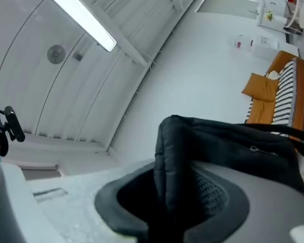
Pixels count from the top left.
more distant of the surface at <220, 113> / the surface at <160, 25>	the surface at <160, 25>
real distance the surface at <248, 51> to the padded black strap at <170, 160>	2.66 metres
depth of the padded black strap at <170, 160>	0.10 metres
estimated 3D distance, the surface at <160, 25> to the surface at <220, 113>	2.60 metres
